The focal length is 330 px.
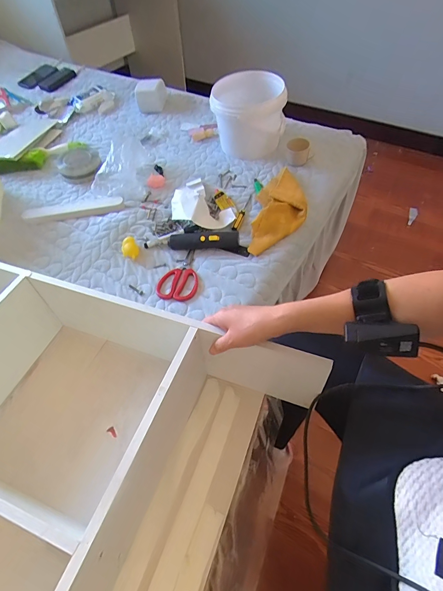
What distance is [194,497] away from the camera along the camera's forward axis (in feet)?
1.507

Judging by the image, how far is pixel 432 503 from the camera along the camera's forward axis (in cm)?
34.6

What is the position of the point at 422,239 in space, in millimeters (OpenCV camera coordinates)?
(812, -228, 1347)

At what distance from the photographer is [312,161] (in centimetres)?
87.4

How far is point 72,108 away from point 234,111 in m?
0.689

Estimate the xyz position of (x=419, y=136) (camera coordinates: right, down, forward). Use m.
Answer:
(1.030, -0.827, 1.728)

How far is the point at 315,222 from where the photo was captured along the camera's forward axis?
79.7 centimetres

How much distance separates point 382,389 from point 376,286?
16.0 cm

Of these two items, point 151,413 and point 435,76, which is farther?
point 435,76

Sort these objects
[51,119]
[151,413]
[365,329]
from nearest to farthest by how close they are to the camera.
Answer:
1. [365,329]
2. [151,413]
3. [51,119]

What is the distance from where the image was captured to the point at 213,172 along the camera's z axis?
3.072 ft

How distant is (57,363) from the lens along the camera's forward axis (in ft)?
2.027

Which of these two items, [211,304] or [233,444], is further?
[211,304]

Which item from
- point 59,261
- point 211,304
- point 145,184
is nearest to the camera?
point 211,304

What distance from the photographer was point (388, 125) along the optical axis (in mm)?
1701

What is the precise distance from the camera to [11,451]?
1.673ft

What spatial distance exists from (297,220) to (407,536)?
1.953ft

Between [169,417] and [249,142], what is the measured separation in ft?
2.375

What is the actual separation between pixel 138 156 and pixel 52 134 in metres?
0.377

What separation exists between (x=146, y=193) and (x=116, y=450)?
646 millimetres

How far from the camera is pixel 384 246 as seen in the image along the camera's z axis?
1316 millimetres

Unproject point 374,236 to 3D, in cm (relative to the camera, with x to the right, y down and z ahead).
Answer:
(62.1, -23.9, 134.8)

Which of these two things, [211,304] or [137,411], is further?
[211,304]
